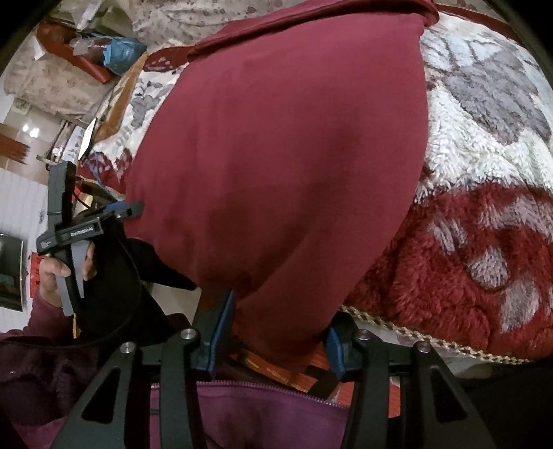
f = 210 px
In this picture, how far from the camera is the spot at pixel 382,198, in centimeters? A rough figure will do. 8
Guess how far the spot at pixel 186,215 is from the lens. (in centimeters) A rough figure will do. 17
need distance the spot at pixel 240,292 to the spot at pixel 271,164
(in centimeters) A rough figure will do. 8
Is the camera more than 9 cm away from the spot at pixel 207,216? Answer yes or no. Yes.
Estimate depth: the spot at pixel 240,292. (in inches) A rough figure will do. 5
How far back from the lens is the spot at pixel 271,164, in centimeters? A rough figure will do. 11
